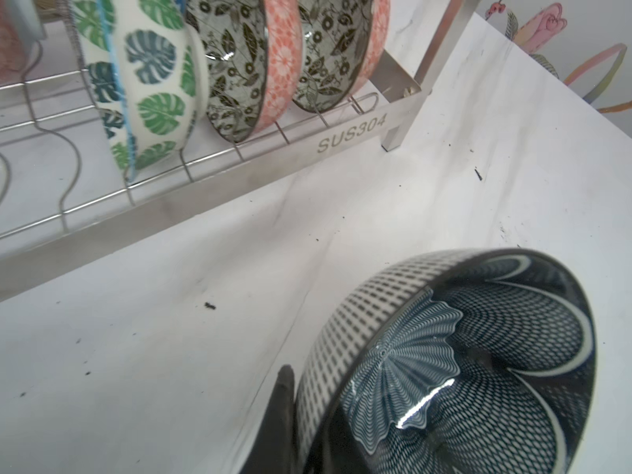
[request] What's the distance to pixel column 374, row 443 from the camera position?
[reply] 12.2 centimeters
[request] What depth would a depth sensor at the camera report for pixel column 91, row 412?
[reply] 15.4 centimeters
[request] i need the depth for pixel column 431, row 237
[reply] 24.0 centimeters
